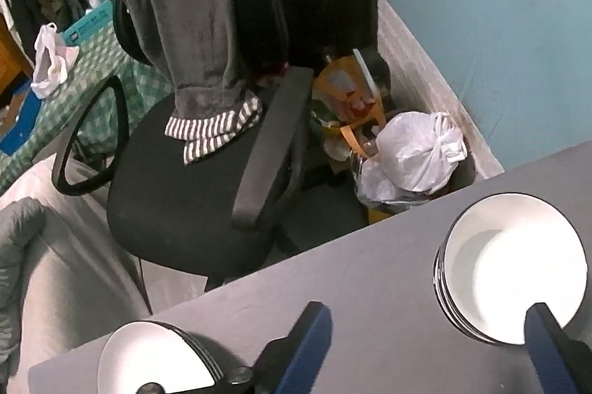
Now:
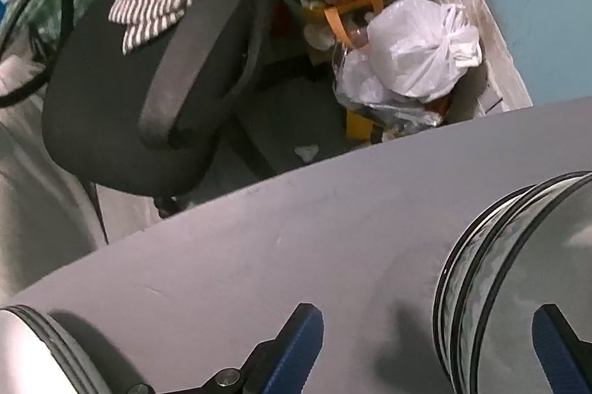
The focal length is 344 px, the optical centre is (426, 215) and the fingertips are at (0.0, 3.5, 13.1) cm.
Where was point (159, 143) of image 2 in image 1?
[248, 227]
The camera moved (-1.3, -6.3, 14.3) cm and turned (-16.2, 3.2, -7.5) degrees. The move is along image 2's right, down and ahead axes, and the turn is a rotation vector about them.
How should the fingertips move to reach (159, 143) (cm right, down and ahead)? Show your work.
In image 1: (248, 227)
Lens distortion: too large to triangulate
Depth: about 21.8 cm
Right of the camera: about -22.3 cm
Down from the camera: about -6.1 cm
From the fingertips = (right, down, depth) - fingertips = (-22.3, -6.1, 21.8) - (0.0, 3.5, 13.1) = (-22.3, -9.6, 8.7) cm
Would closing now pinch that exact spot? no
